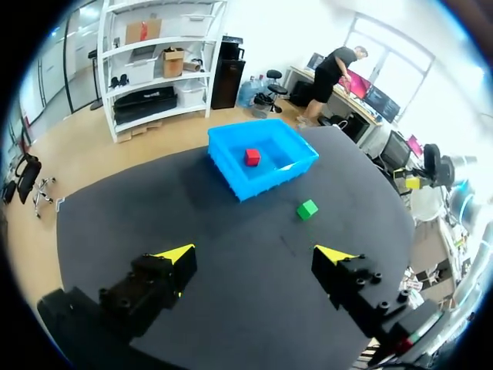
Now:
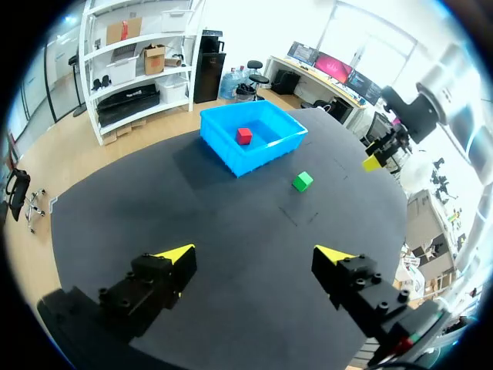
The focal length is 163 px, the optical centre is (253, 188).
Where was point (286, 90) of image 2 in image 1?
[303, 102]
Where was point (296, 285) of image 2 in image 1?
[285, 313]
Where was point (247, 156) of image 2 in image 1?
[251, 183]
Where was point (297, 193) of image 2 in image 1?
[300, 222]
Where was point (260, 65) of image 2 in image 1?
[280, 75]
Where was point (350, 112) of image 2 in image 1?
[367, 128]
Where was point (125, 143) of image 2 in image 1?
[139, 144]
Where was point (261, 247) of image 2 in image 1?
[256, 274]
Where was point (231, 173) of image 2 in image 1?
[235, 196]
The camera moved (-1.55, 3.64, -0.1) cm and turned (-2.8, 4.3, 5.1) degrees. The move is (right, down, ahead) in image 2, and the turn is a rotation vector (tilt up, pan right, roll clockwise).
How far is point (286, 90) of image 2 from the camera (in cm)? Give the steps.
In image 1: (303, 102)
Lens distortion: too large to triangulate
Depth: about 254.1 cm
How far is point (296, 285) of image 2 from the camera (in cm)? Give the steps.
In image 1: (285, 313)
Lens distortion: too large to triangulate
Depth: about 23.2 cm
